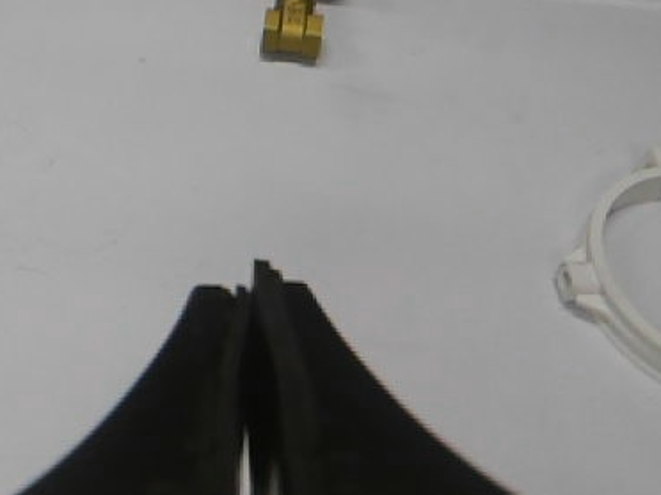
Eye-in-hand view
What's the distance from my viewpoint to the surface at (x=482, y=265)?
~436 mm
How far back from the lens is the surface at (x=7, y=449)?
~345 mm
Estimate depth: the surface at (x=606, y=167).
~488 mm
